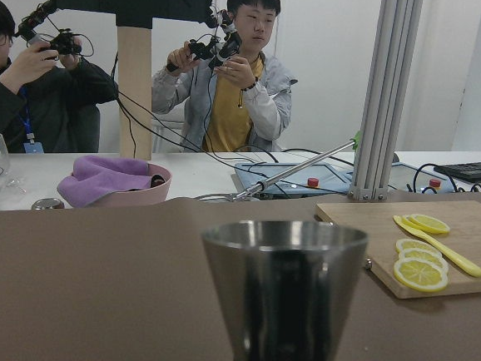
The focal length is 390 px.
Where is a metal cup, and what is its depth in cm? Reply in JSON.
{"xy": [285, 275], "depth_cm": 14.1}
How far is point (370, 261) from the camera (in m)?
0.487
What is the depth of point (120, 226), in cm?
54.8
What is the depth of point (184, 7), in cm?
111.8
